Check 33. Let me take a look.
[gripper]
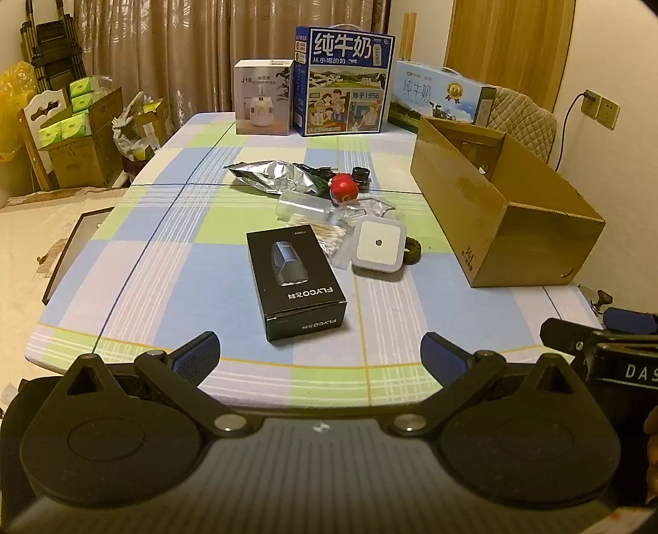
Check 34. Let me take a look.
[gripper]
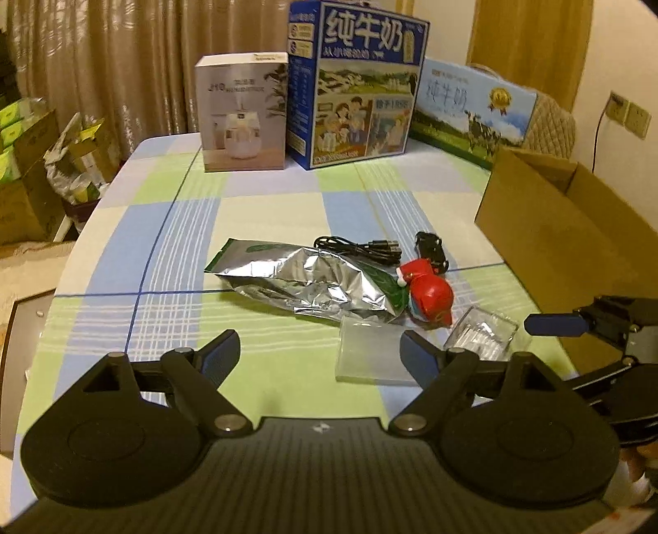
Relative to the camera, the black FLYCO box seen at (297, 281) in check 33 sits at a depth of 30cm.
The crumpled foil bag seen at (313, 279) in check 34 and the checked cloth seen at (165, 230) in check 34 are 21cm apart.
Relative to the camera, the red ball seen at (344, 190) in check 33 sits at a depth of 47cm.
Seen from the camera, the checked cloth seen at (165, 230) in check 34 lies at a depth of 35cm.
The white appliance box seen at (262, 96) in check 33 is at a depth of 64cm.
